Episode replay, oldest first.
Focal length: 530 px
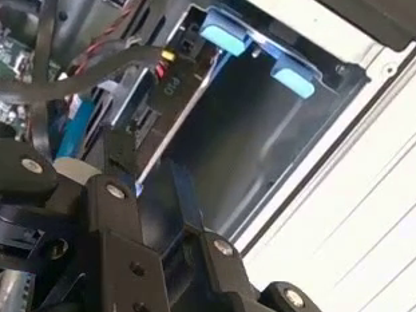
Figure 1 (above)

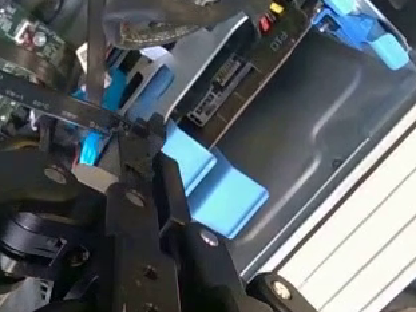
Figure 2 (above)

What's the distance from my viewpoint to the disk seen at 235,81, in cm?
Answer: 20.1 cm.
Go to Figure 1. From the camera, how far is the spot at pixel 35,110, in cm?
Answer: 22.6 cm.
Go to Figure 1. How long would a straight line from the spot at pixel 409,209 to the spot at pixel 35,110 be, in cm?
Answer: 32.4 cm.
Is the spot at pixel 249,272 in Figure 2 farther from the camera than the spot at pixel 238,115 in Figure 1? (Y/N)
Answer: N.
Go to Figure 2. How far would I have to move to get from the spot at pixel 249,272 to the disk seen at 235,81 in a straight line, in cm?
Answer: 8.1 cm.
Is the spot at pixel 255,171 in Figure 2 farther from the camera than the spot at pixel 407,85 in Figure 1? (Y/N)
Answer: N.
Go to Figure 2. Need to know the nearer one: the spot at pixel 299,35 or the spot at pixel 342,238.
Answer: The spot at pixel 299,35.
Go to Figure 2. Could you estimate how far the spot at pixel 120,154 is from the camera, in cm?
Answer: 13.7 cm.
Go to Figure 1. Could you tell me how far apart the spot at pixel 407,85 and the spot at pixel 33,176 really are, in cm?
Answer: 34.1 cm.
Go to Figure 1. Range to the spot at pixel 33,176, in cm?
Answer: 10.5 cm.
